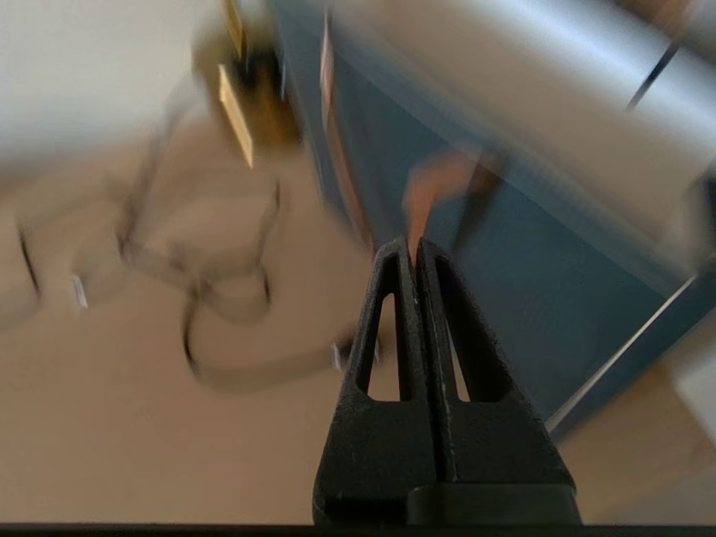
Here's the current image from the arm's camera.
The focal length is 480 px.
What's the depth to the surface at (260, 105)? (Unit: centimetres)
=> 51.3 cm
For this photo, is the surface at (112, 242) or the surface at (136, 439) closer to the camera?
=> the surface at (136, 439)
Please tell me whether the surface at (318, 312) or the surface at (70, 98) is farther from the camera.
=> the surface at (70, 98)
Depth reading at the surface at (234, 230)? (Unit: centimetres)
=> 48.6 cm
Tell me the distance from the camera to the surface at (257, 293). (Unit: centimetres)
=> 45.3 cm
